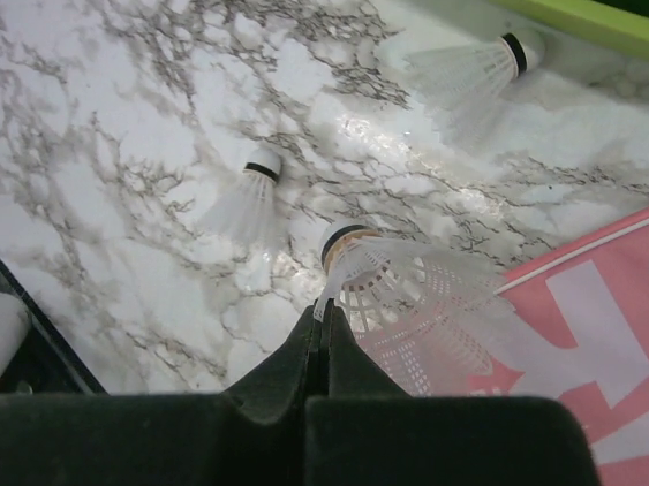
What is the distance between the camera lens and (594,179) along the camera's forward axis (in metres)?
0.264

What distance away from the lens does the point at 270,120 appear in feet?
1.238

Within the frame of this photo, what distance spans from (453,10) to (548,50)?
2.80 inches

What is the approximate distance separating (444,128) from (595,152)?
0.312ft

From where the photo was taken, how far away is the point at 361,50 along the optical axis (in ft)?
1.120

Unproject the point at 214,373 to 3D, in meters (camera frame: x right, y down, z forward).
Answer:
(-0.094, 0.113, 0.392)

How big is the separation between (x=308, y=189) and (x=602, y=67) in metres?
0.211

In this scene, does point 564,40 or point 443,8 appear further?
point 443,8

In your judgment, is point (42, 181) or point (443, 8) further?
point (42, 181)

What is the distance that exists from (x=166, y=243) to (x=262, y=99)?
15.9cm

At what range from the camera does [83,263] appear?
0.481 metres

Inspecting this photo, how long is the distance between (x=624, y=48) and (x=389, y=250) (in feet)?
0.644

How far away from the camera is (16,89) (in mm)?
550

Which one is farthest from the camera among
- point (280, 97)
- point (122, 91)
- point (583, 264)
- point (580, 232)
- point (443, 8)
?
point (122, 91)

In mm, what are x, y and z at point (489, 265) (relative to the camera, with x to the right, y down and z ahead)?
(108, 15, 290)

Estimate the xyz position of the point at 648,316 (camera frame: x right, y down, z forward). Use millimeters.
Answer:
(168, 38, 224)

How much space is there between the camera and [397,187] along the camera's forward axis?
1.058ft

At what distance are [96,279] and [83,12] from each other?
0.287 metres

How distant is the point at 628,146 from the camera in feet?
0.841

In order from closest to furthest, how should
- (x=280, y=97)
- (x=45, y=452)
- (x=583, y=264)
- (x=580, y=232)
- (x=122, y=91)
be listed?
1. (x=45, y=452)
2. (x=583, y=264)
3. (x=580, y=232)
4. (x=280, y=97)
5. (x=122, y=91)

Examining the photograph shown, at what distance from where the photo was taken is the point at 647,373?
0.719 ft

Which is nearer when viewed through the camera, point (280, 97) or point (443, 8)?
point (443, 8)

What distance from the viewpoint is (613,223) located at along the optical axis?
0.242 meters
